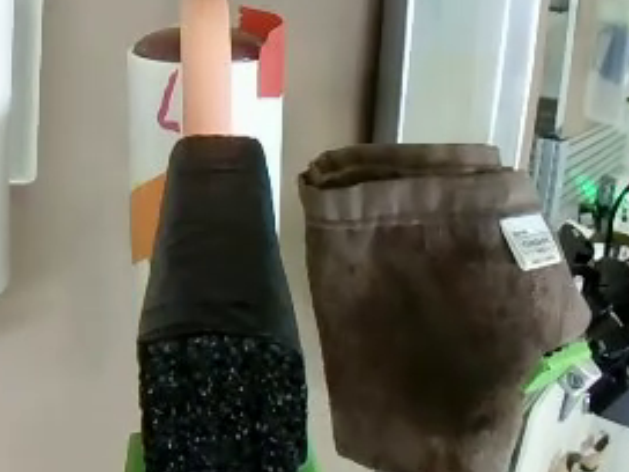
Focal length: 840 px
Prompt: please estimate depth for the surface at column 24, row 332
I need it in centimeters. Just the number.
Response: 31.8

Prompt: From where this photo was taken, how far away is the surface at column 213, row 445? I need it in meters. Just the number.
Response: 0.101

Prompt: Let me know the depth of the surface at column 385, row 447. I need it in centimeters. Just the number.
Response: 40.0

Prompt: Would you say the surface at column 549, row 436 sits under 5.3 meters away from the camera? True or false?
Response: True.

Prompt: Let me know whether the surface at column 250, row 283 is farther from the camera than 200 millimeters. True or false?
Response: False.

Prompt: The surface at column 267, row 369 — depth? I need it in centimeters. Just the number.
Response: 9.9

